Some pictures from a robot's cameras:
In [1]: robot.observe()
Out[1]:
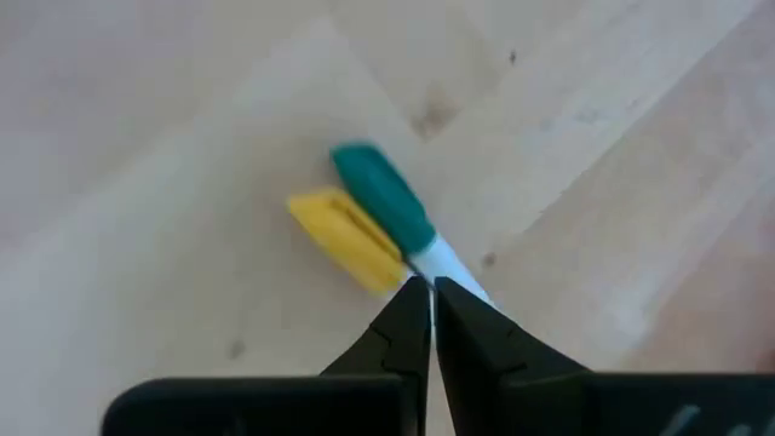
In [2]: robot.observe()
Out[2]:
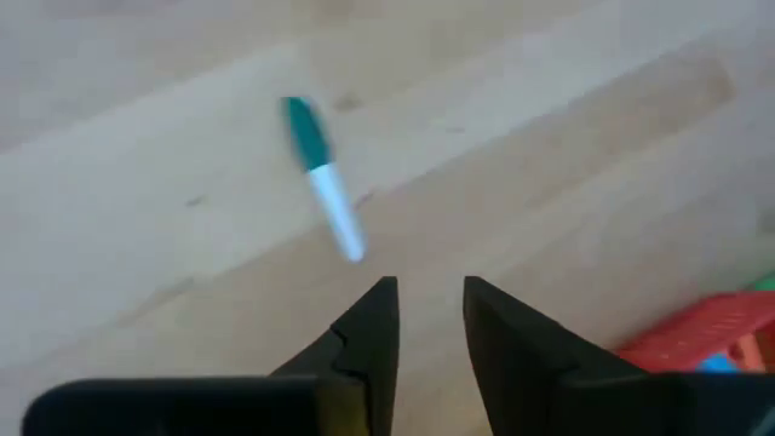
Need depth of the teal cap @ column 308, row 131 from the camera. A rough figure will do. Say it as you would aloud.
eight inches
